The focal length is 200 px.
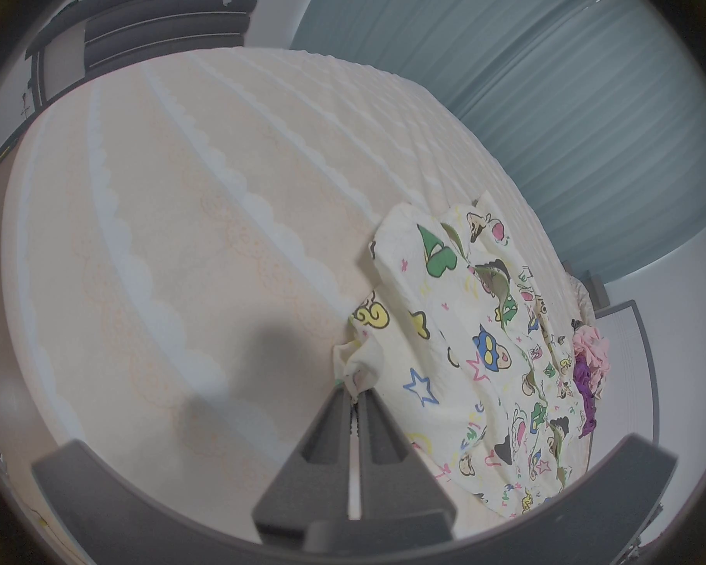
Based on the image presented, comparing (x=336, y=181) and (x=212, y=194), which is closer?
(x=212, y=194)

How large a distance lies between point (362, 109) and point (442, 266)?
277 mm

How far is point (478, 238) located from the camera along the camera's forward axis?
9.32 inches

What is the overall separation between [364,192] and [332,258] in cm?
7.8

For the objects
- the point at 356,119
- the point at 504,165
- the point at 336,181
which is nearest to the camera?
the point at 336,181

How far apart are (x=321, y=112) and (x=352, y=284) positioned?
0.216m

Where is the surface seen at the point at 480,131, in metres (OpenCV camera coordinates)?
(0.812, -0.965, 0.957)

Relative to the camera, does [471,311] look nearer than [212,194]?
No

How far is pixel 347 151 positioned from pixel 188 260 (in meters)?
0.172

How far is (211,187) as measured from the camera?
0.102m

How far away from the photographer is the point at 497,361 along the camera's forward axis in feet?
0.534

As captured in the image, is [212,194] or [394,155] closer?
[212,194]

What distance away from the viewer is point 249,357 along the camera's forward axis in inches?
3.27

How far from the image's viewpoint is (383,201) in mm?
173

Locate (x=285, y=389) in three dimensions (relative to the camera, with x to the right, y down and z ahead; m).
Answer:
(-0.032, 0.050, 0.084)

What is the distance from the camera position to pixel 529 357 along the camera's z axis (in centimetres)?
19.8

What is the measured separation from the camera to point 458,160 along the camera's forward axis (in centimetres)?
37.2

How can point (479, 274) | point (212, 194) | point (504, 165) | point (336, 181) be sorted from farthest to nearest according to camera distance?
point (504, 165), point (479, 274), point (336, 181), point (212, 194)

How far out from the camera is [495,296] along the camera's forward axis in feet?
0.628

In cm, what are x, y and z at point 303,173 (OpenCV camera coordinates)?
(-3.8, -8.4, 14.1)

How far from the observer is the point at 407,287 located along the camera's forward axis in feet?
0.350

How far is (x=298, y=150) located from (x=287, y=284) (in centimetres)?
12.1

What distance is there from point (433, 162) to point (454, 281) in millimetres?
233
